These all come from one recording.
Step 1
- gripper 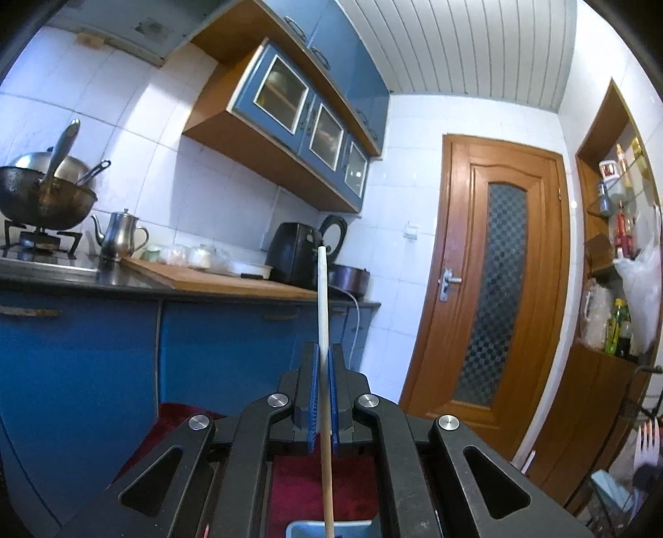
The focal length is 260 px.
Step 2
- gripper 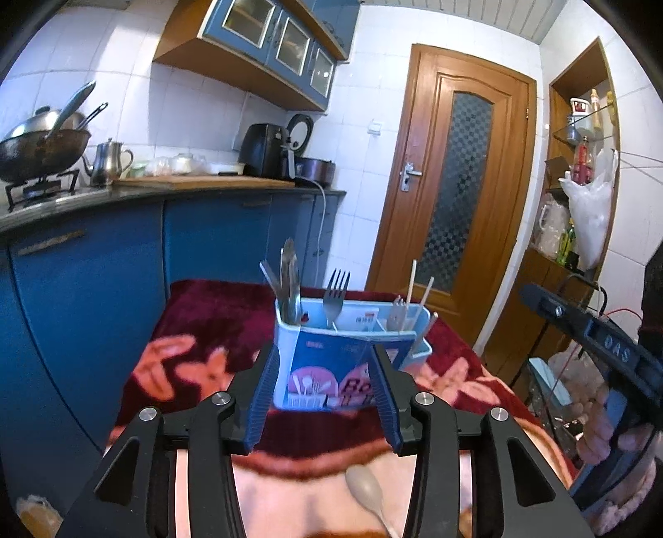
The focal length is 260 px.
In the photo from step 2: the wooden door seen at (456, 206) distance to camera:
4.4 ft
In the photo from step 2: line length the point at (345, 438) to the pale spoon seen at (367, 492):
0.2 ft
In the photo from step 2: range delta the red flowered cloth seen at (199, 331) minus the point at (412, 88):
-2.6 ft
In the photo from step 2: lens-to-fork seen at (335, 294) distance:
0.9 ft
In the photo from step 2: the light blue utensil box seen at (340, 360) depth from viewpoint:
0.8 ft
